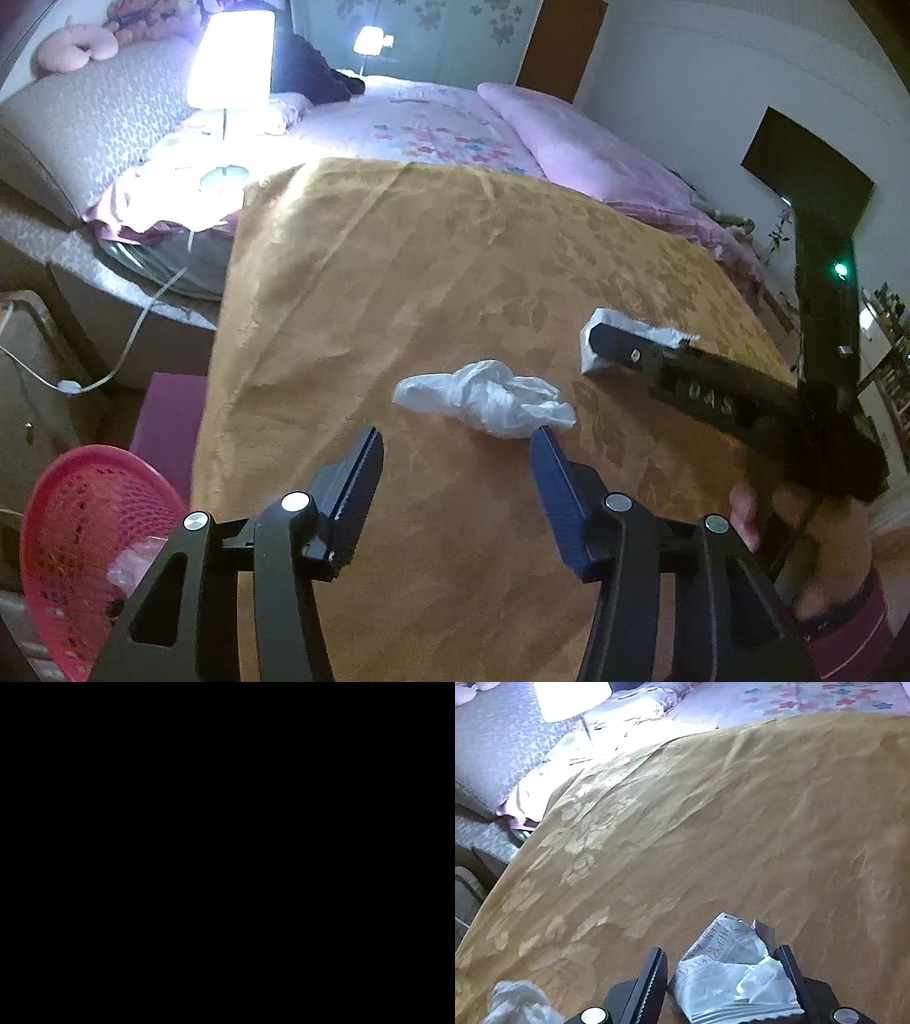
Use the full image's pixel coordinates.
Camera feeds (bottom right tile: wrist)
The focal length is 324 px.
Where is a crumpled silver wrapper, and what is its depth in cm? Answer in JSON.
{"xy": [734, 984], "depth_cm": 9.0}
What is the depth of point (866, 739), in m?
0.241
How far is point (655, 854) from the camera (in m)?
0.199
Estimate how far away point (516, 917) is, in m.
0.193
